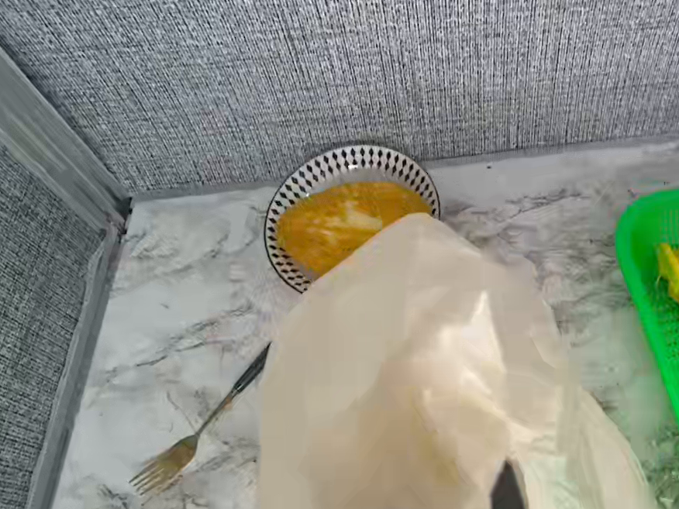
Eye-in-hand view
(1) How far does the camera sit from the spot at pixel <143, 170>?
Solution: approximately 29 inches
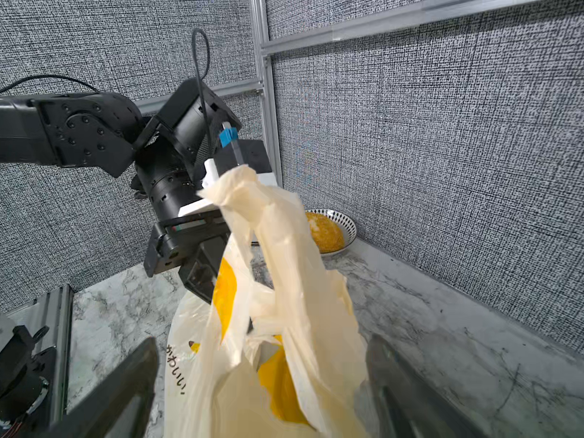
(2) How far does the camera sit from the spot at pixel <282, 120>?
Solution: approximately 34 inches
